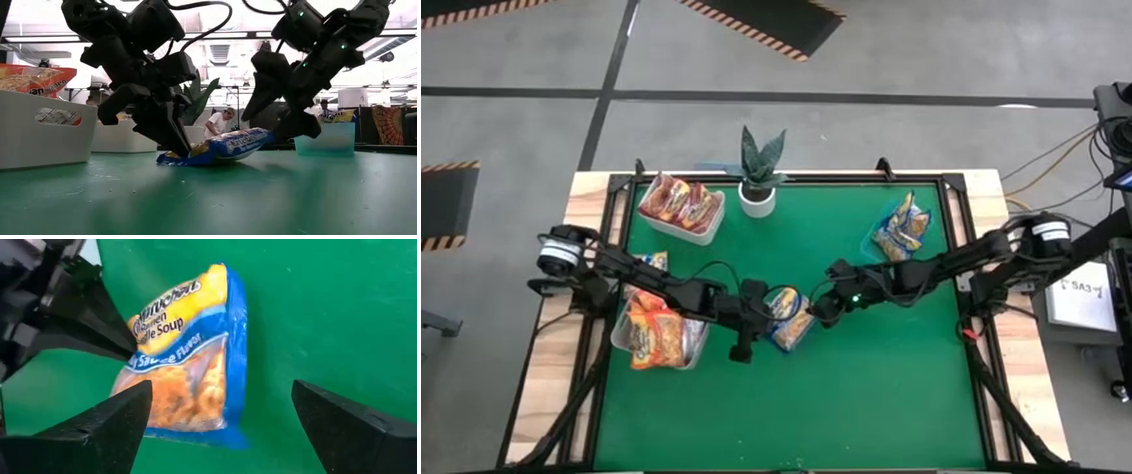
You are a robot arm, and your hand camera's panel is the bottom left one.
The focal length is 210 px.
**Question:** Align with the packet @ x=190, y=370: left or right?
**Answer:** Left.

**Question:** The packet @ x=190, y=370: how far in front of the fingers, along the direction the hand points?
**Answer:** 3 centimetres.

